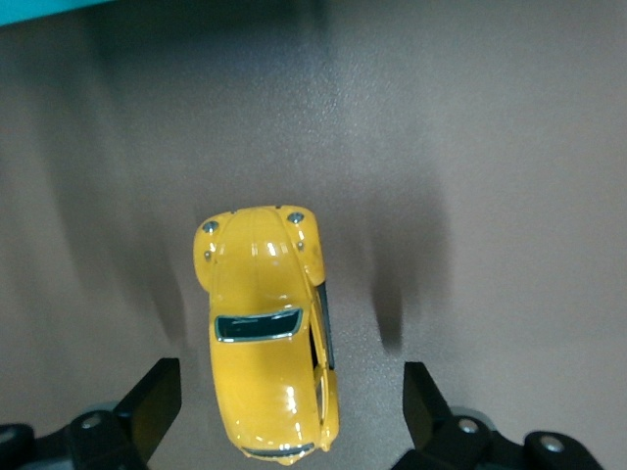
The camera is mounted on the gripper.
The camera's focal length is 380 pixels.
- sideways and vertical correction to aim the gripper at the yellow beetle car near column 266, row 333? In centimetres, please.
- left: 1 cm, up: 4 cm
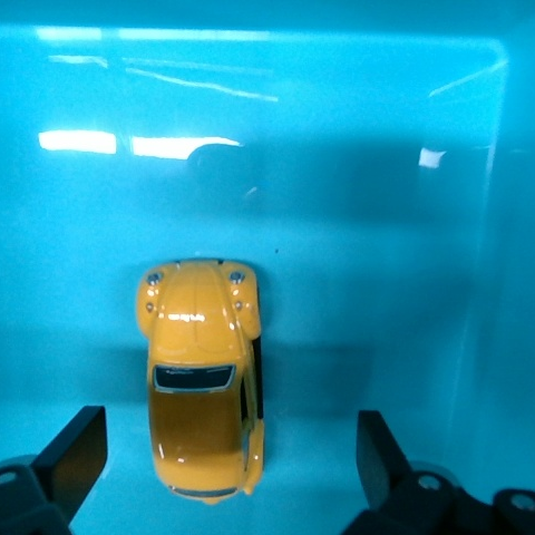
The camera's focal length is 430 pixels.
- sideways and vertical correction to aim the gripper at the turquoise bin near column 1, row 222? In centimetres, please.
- left: 10 cm, up: 8 cm
